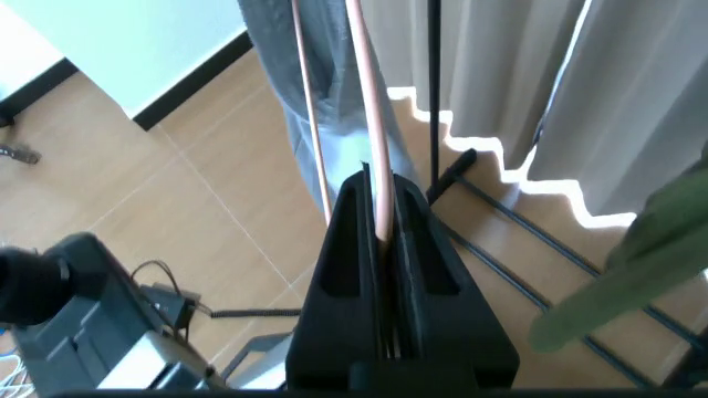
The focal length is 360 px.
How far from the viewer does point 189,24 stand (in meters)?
1.591

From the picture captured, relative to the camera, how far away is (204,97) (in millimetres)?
1579

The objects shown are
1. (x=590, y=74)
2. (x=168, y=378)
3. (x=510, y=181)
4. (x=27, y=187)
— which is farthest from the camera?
(x=27, y=187)

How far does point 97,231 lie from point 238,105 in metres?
0.775

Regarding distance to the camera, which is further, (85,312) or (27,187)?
(27,187)

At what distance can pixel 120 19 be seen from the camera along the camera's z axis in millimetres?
1376

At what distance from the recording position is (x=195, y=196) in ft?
4.555

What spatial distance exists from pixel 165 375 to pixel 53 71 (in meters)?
2.261

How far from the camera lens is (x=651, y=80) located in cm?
68.6

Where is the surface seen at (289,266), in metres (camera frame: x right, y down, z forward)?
(-0.206, 0.220, 1.174)

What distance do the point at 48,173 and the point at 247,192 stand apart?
1.118 metres

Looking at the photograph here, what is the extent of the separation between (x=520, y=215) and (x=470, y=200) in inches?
5.82

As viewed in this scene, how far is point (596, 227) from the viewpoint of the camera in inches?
39.01

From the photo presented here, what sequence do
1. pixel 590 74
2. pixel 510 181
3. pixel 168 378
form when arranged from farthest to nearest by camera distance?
pixel 510 181, pixel 590 74, pixel 168 378

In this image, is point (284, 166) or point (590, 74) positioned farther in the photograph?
point (284, 166)

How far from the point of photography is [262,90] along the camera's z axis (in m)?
1.502

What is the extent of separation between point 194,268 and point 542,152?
1.199 m

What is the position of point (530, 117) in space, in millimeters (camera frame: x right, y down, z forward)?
(490, -226, 984)

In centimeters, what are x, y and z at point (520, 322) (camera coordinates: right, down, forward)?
(44.2, 32.3, 94.0)

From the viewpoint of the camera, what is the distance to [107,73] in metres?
1.441

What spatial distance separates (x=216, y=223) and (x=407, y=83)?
0.861 meters

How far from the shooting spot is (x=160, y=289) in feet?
4.049
